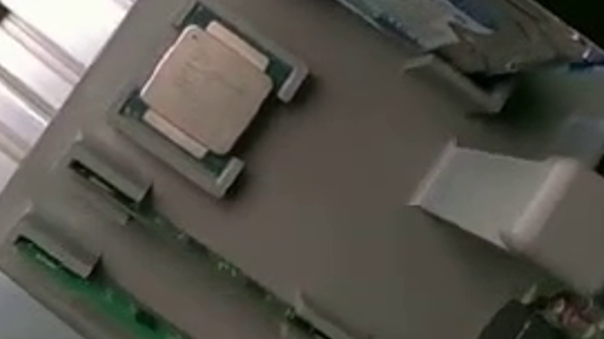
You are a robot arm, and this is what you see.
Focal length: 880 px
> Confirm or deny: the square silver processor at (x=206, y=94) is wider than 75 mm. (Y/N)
N
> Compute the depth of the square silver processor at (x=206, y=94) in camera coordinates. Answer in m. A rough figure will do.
0.35 m
